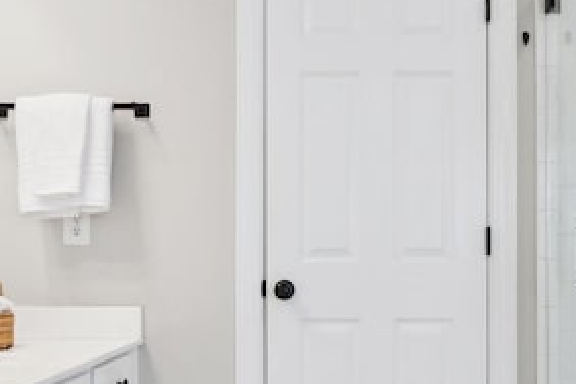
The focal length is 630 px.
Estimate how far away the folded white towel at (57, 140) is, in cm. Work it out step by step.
Edge pixels: (54, 93), (53, 197)
Actual span ~ 32.8 cm
Span in the image = sqrt((54 - 53)**2 + (197 - 93)**2) = 104 px
Depth = focal length * actual span / span in the image = 630 * 32.8 / 104 = 198.7 cm
